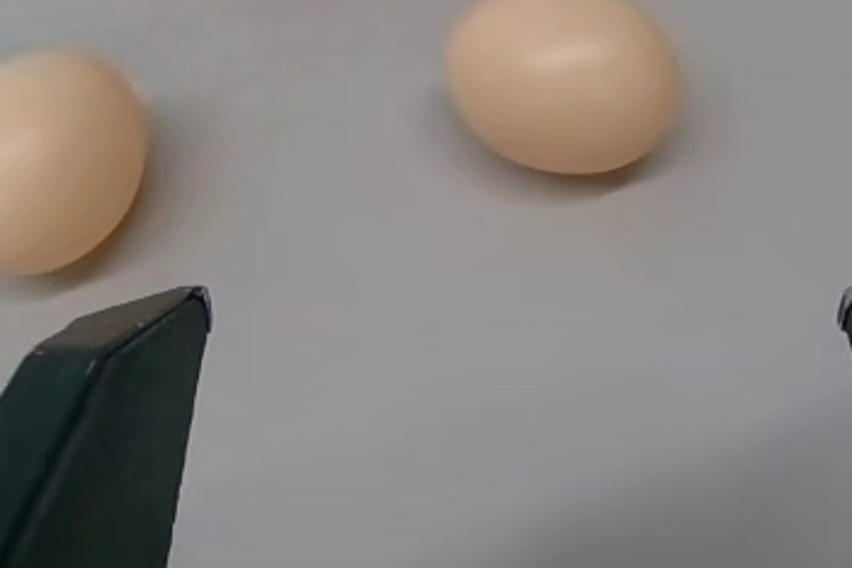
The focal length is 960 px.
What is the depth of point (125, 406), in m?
0.076
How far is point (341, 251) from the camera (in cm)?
20.0
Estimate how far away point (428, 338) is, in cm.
18.8
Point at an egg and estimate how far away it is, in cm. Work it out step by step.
Position in the image: (37, 149)
Edge pixels: (36, 54), (36, 273)
Span in pixels = 273 − 54 = 219 px
Physical span ≈ 4.4 cm
Depth = focal length × physical span / span in pixels = 960 × 4.4 / 219 = 19.3 cm
